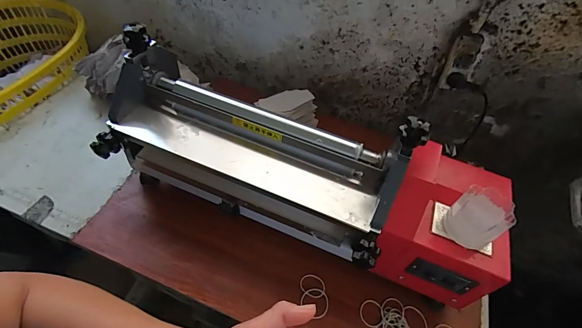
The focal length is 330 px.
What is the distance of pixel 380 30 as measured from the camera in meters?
0.844

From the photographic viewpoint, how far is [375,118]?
1055 millimetres

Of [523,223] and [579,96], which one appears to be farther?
[523,223]

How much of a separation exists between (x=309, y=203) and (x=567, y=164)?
897mm

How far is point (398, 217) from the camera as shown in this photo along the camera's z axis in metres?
0.520

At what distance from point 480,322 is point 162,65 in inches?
32.70

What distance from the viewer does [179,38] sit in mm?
1122

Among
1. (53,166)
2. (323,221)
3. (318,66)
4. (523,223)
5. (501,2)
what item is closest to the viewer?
(323,221)

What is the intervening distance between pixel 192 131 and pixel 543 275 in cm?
145.1

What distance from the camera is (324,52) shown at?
94.9cm

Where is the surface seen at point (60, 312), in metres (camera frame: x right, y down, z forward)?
(-0.213, 0.137, 0.301)

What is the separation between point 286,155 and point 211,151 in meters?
0.140

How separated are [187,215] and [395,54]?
0.677 metres

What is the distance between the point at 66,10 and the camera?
110.8cm

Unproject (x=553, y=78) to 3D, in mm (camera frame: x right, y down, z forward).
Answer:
(633, -207, 783)

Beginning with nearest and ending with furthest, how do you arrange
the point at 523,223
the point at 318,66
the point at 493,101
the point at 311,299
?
the point at 311,299
the point at 493,101
the point at 318,66
the point at 523,223

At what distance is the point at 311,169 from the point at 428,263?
10.20 inches

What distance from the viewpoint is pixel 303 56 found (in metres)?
0.986

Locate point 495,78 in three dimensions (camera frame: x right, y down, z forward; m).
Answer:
(0.520, -0.217, 0.828)

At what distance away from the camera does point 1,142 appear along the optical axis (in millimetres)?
830

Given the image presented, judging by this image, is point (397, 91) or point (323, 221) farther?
point (397, 91)

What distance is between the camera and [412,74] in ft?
2.971

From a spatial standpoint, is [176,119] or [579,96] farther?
[579,96]
